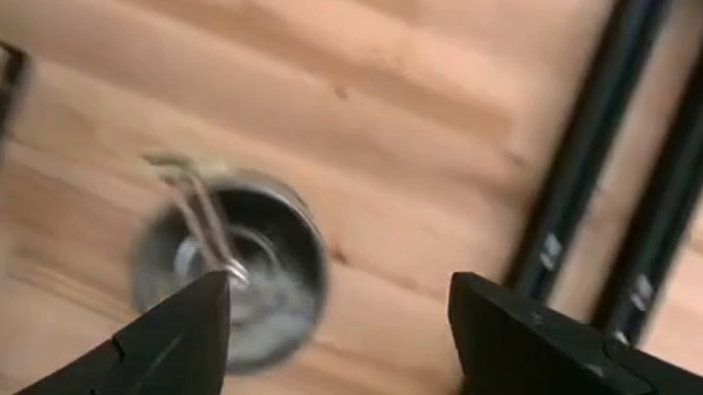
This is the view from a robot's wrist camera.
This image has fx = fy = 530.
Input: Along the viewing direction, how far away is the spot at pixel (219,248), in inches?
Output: Approx. 10.9 inches.
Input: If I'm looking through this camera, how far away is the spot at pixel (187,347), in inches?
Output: Approx. 2.9 inches.
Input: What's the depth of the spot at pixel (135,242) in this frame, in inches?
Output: Approx. 10.9 inches.
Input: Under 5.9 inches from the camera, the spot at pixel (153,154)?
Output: No.
